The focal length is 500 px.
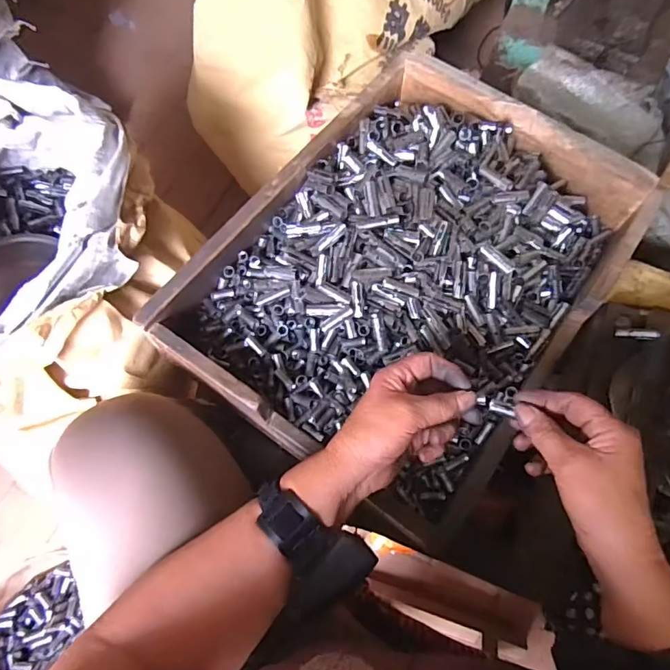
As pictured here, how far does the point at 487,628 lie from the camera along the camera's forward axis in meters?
0.751

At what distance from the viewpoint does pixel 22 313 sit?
1.525ft

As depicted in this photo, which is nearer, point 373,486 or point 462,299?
point 373,486

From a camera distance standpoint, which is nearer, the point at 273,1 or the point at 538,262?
the point at 538,262

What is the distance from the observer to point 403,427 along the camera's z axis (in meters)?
0.381

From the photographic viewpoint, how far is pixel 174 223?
0.615 metres

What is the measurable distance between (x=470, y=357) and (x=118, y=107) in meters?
1.031

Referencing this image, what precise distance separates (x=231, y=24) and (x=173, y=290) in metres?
0.481

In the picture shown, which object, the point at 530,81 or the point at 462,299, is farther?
the point at 530,81

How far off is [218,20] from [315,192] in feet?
1.272

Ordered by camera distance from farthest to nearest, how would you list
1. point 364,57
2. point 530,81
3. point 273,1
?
point 364,57
point 273,1
point 530,81

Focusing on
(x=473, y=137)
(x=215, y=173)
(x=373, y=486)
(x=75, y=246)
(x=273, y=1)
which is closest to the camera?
(x=373, y=486)

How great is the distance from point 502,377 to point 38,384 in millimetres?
478

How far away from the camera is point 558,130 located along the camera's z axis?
0.538m

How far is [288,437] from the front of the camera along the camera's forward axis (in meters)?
0.476

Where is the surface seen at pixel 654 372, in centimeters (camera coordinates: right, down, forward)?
(32.2, 3.8, 50.2)

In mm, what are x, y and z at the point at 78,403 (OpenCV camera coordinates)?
(-272, 73, 523)

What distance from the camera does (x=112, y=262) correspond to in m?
0.525

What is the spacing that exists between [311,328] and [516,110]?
0.334 metres

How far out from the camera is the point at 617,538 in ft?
1.064

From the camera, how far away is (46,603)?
0.635m

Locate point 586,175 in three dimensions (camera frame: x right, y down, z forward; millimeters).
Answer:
(276, -175, 551)

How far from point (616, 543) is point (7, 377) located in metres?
0.537
